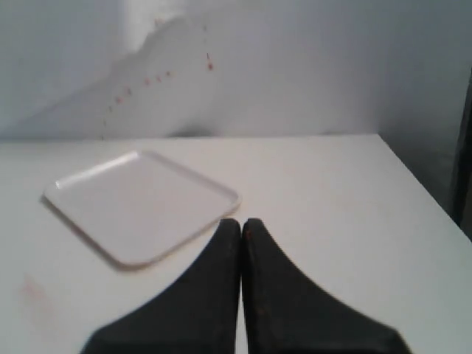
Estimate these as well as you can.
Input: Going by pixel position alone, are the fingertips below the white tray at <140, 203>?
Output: yes
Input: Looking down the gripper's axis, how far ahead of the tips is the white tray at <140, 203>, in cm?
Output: approx. 38.5 cm
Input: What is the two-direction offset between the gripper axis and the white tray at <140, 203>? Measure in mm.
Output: 138 mm to the left / 171 mm down
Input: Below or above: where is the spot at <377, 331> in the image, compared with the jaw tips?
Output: below
